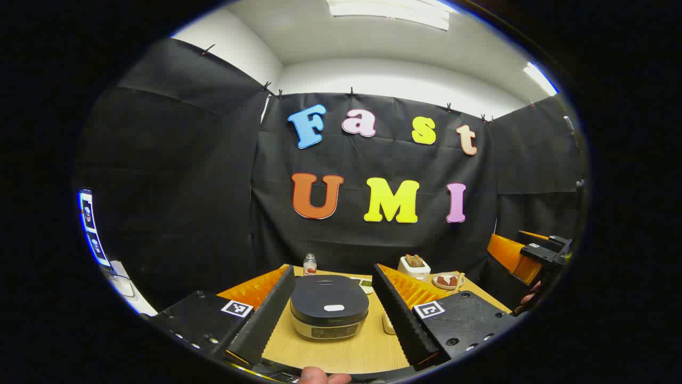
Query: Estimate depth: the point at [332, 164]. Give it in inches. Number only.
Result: 39.7
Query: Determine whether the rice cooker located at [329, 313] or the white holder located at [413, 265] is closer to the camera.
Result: rice cooker
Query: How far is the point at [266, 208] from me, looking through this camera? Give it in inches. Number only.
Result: 38.8
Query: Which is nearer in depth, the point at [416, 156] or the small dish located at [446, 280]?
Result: small dish located at [446, 280]
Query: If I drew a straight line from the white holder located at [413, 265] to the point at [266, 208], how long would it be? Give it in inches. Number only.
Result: 35.5
